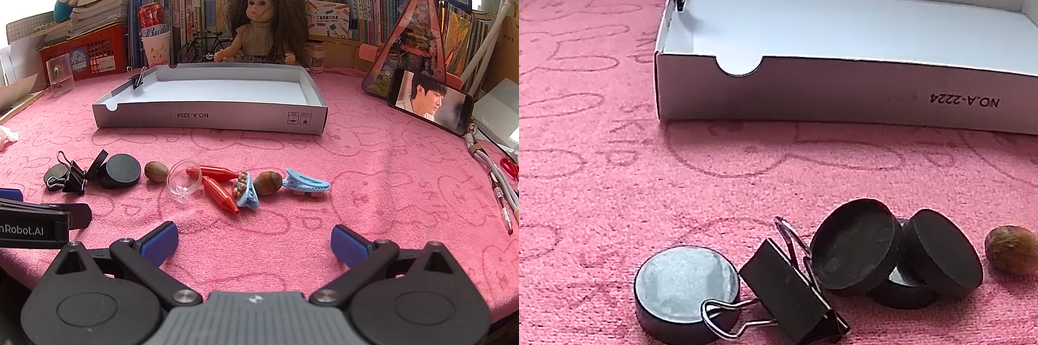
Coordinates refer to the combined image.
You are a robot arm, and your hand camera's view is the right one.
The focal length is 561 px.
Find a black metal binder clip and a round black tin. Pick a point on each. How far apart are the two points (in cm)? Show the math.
Black metal binder clip: pixel (791, 292), depth ≈ 16.4 cm
Round black tin: pixel (687, 296), depth ≈ 16.9 cm
Gap in the image plane ≈ 3.1 cm
Depth gap = 16.9 - 16.4 = 0.5 cm
Total distance = √(gap in the image plane² + depth gap²) = √(3.1² + 0.5²) = 3.1 cm
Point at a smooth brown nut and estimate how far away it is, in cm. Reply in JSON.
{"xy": [1016, 251], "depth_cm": 18.3}
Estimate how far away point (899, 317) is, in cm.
17.7
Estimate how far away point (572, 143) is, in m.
0.252
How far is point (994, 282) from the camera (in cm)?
18.8
